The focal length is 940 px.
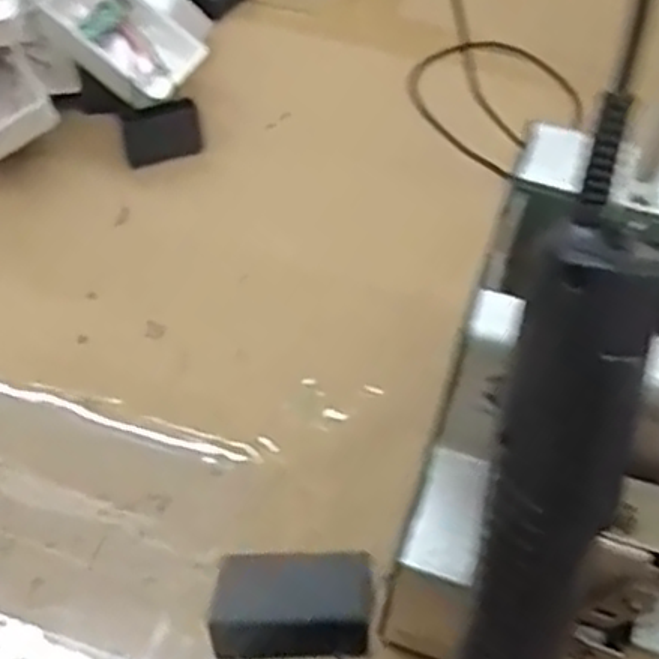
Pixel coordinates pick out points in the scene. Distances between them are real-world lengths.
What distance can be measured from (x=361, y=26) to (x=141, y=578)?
421mm

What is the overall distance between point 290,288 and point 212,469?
12.6cm

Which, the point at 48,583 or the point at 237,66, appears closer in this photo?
the point at 48,583

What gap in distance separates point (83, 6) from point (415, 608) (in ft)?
1.318

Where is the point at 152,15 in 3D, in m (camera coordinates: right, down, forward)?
(-0.110, -0.195, 0.583)

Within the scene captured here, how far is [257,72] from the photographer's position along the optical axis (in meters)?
0.625

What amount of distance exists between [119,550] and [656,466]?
0.756 feet

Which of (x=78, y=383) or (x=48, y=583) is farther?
(x=78, y=383)

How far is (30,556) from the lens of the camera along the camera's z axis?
0.406 meters

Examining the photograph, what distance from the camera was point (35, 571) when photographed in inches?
15.84

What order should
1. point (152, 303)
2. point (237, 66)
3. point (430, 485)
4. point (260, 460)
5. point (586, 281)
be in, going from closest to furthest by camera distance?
point (586, 281), point (430, 485), point (260, 460), point (152, 303), point (237, 66)

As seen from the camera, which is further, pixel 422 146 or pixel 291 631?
pixel 422 146

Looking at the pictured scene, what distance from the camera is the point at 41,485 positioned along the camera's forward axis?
0.428 meters

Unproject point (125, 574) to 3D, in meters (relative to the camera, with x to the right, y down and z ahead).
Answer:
(-0.090, 0.108, 0.409)

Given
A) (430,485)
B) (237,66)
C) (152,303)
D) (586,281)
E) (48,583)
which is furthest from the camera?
(237,66)

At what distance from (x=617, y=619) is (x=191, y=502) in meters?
0.198

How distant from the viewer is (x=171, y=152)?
56.4 cm

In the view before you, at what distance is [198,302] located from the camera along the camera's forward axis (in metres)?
0.505

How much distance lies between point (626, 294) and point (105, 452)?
0.275 m

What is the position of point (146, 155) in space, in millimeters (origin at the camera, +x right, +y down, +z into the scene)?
(-110, -105, 563)

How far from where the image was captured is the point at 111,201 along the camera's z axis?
1.777 ft

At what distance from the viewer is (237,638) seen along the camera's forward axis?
27.8 cm

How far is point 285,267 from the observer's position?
21.00 inches
